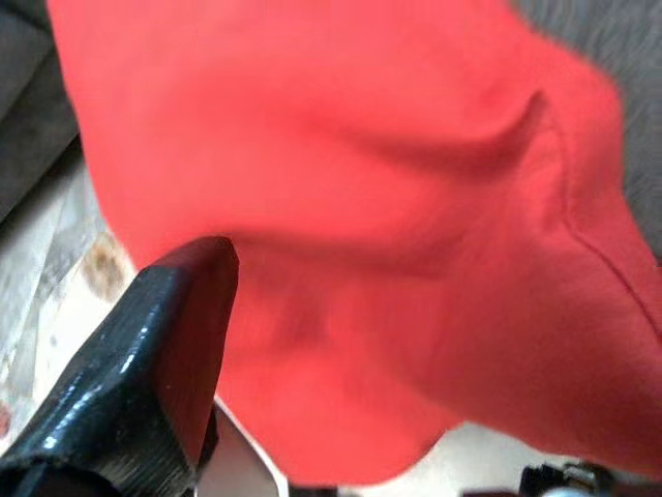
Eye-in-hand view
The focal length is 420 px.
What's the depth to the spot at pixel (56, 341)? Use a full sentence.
In this image, the depth of the spot at pixel (56, 341) is roughly 37.6 inches.

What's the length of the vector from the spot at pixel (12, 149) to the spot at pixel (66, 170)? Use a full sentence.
In the real scene, the spot at pixel (12, 149) and the spot at pixel (66, 170) are separated by 4.1 inches, point to point.

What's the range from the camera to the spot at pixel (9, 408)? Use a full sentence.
The camera sees the spot at pixel (9, 408) at a depth of 39.0 inches.

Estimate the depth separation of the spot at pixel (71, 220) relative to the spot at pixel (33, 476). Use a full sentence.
The additional distance from the camera to the spot at pixel (71, 220), beyond the spot at pixel (33, 476), is 38.5 inches.

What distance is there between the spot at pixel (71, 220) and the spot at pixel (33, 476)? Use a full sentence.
The distance separating the spot at pixel (71, 220) and the spot at pixel (33, 476) is roughly 45.6 inches.

